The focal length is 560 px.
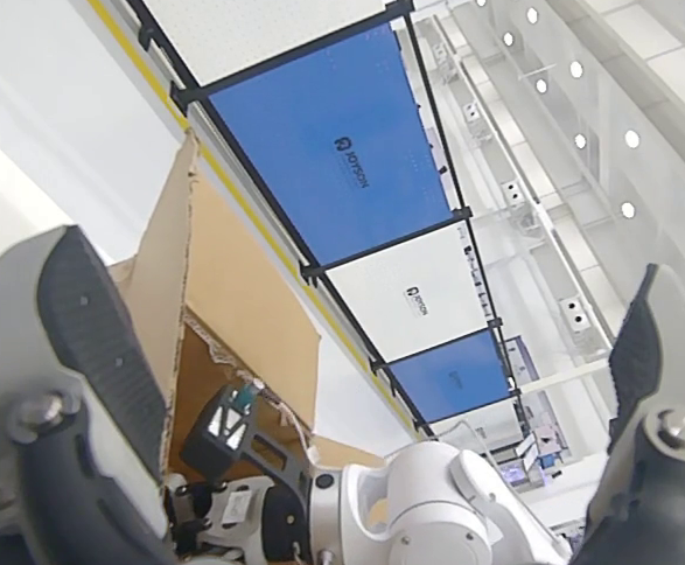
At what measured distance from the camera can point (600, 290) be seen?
6894 millimetres

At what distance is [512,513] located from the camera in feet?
1.32

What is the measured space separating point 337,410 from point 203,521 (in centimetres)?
306.7

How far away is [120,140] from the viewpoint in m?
2.03

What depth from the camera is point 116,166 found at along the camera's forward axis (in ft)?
6.44

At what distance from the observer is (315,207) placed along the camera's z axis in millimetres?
3258

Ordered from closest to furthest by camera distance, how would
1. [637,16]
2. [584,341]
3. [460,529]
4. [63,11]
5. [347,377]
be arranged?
[460,529] < [63,11] < [347,377] < [637,16] < [584,341]

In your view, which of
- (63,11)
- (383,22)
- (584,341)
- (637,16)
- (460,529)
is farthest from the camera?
(584,341)

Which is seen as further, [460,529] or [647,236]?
[647,236]

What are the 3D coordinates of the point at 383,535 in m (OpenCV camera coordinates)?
(0.030, 0.182, 0.410)

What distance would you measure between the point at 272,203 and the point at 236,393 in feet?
9.22

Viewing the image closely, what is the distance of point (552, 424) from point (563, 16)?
4.99 m

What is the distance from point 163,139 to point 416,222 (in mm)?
1674

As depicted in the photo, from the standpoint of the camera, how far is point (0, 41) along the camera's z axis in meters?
1.56

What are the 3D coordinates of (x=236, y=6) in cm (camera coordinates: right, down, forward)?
(-45.2, -117.6, 230.3)

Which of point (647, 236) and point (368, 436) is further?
point (647, 236)

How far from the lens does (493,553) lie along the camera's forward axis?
40.1cm

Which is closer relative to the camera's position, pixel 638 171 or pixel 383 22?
pixel 383 22

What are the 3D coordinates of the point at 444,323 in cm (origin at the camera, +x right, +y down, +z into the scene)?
(79.7, 31.9, 434.6)

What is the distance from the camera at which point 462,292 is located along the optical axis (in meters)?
4.06

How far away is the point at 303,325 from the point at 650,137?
21.643 ft

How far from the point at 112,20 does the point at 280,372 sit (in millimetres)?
2179

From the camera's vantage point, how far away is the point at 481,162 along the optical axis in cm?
718.5
